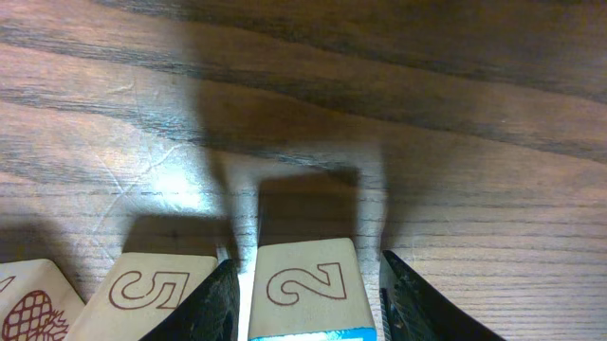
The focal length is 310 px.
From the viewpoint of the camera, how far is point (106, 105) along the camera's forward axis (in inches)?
2.88

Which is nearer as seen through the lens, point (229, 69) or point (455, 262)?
point (229, 69)

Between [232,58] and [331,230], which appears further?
[331,230]

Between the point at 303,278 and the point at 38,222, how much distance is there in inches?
3.09

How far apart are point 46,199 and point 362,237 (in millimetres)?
92

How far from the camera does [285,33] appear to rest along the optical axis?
2.65 inches

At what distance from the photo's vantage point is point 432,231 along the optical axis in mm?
96

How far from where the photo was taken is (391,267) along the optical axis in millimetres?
82

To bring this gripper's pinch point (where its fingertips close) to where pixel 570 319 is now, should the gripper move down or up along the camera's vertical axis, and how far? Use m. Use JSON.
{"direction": "down", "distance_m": 0.024}

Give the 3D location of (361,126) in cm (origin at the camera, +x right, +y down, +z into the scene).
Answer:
(1.6, -1.1, 7.8)

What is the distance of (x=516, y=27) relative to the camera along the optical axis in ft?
0.23

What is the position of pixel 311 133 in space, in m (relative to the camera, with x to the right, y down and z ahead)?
(0.003, -0.009, 0.079)

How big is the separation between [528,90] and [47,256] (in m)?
0.14

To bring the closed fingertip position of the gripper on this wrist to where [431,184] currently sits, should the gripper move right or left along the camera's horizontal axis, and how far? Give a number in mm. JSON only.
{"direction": "right", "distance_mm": 37}

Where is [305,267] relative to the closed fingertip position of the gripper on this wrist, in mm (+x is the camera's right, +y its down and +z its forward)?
(2, -7, -9)

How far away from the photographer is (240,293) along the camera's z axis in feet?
0.35

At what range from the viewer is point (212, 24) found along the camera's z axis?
0.216 ft

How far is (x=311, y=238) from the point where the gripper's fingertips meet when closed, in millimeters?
14

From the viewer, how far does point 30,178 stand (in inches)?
3.21

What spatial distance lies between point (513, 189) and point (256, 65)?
8.1cm

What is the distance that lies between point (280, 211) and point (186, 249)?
0.107ft

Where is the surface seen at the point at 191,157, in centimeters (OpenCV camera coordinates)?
(-2.9, -0.3, 8.1)

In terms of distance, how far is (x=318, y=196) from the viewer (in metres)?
0.09

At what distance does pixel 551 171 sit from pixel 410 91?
0.166ft
